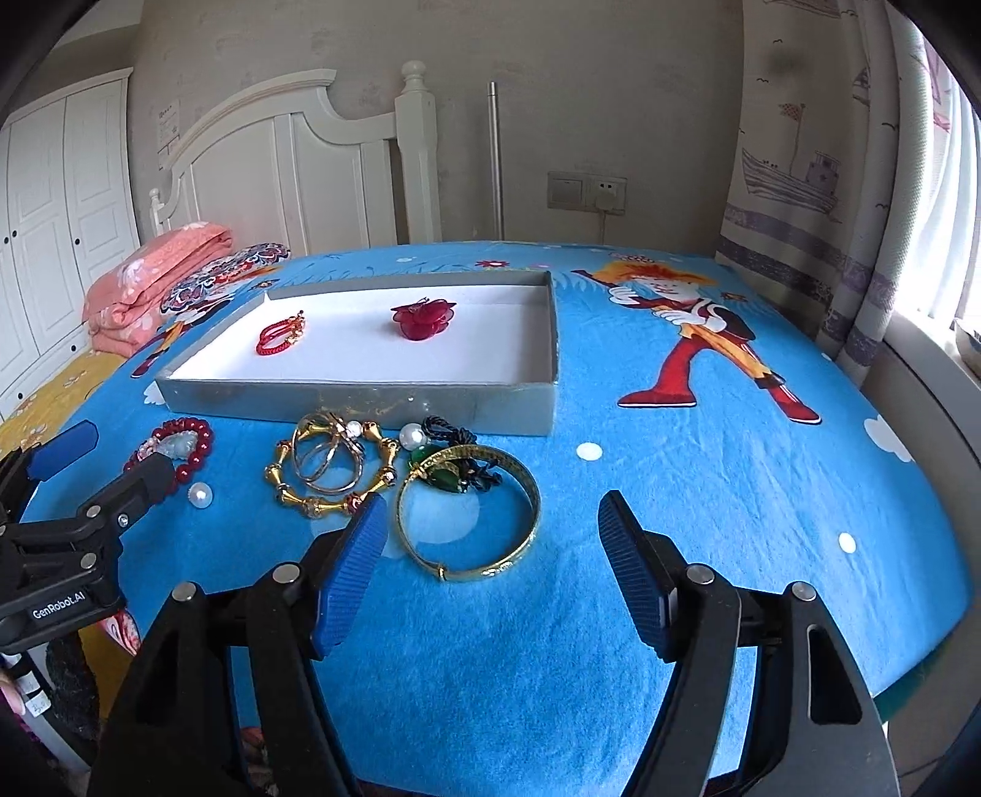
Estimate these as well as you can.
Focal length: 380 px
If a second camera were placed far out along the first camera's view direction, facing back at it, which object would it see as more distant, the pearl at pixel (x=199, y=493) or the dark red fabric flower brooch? the pearl
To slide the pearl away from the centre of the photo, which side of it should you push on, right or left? right
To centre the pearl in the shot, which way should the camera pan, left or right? left
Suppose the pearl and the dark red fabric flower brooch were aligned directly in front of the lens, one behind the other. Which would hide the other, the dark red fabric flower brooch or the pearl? the pearl
